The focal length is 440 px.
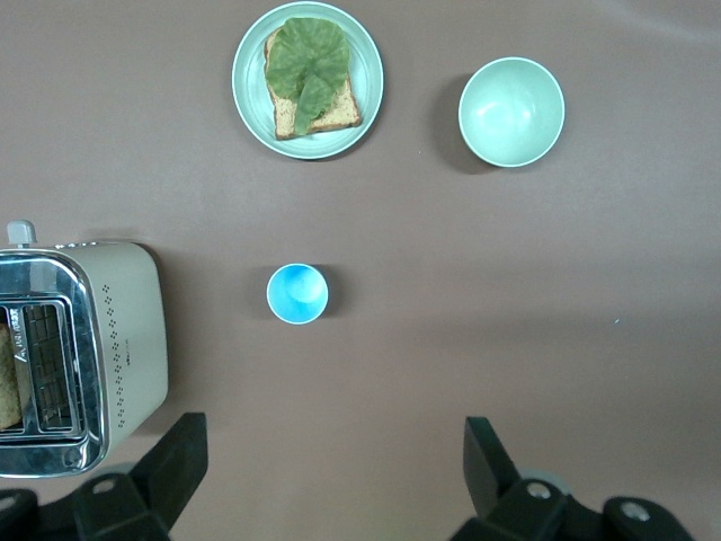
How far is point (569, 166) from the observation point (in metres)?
0.608

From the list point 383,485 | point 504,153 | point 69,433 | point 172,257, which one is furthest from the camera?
point 383,485

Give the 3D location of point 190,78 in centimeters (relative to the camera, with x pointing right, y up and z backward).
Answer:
(-23.5, 26.7, -58.8)

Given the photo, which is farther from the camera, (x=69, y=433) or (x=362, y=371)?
(x=362, y=371)

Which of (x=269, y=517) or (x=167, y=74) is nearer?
(x=167, y=74)

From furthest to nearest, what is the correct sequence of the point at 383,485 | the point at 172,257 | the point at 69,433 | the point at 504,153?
the point at 383,485 > the point at 172,257 > the point at 504,153 > the point at 69,433

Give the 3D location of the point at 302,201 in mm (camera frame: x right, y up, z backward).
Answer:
(-86, 104, -613)

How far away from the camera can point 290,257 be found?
62.4 cm

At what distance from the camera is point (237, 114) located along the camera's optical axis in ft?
1.955

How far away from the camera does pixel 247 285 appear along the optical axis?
62.8 centimetres

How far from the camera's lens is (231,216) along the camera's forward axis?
61.5cm

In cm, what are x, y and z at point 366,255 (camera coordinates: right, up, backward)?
(0.4, 2.9, -62.4)

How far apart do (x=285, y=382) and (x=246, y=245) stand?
21.0cm

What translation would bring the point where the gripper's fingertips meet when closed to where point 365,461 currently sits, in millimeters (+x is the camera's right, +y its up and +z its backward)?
(13, -221, -499)

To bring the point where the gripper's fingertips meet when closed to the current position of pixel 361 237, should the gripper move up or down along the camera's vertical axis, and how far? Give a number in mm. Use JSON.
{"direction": "up", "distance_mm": 116}

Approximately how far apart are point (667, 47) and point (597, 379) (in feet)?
1.549

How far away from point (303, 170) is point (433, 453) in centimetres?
46.1

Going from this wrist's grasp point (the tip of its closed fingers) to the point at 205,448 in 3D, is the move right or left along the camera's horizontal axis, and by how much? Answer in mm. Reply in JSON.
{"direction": "left", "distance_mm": 45}

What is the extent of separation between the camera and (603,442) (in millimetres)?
662

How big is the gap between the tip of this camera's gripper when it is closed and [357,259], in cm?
46.8

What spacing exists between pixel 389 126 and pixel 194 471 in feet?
1.768

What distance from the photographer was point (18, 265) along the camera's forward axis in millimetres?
438

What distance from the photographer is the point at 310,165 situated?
60.7cm

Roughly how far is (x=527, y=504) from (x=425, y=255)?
53.3cm

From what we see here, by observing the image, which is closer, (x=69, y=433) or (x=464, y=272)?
(x=69, y=433)

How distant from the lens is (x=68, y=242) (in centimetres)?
61.5

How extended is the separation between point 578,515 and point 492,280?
0.545 m
